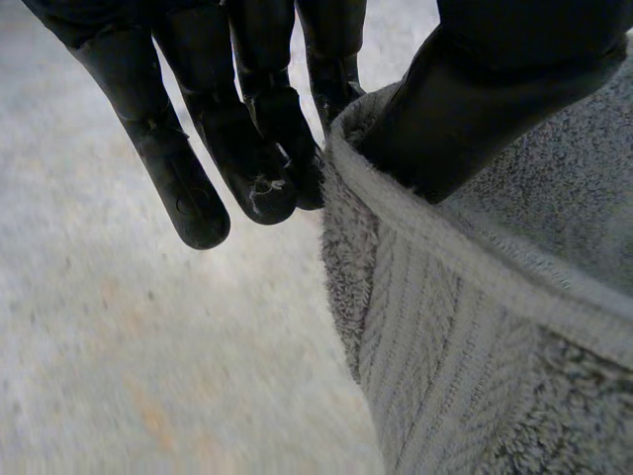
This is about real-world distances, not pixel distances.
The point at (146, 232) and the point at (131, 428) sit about 11.2 inches from each other.
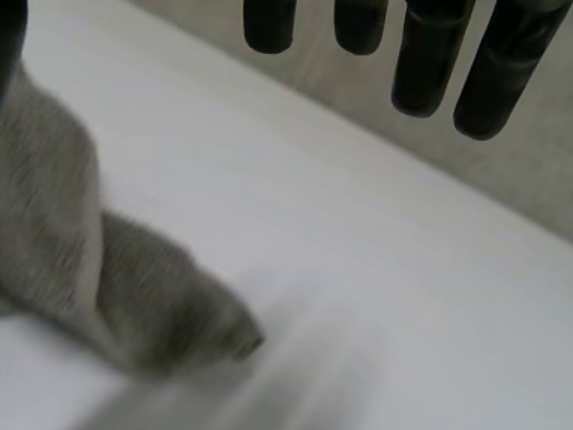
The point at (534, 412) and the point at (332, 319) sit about 5.0 inches from each other.
